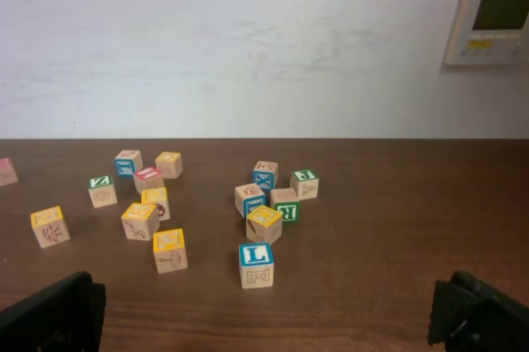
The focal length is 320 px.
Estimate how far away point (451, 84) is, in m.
0.58
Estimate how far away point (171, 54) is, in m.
0.56
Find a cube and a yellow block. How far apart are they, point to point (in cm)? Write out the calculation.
Cube: pixel (48, 221), depth ≈ 35.7 cm
Yellow block: pixel (168, 239), depth ≈ 32.8 cm
Offset in the image plane ≈ 14.4 cm
Depth offset = 35.7 - 32.8 = 2.9 cm
Distance = sqrt(offset in the image plane^2 + depth offset^2) = sqrt(14.4^2 + 2.9^2) = 14.7 cm
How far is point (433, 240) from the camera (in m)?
0.37
